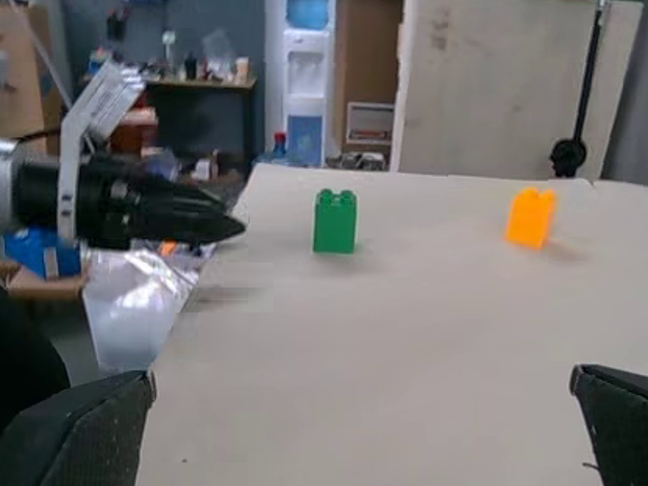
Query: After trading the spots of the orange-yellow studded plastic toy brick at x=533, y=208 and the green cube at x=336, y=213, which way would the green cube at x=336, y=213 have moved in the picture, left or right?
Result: Right.
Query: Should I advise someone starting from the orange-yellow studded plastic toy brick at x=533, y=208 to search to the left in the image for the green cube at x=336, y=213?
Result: Yes.
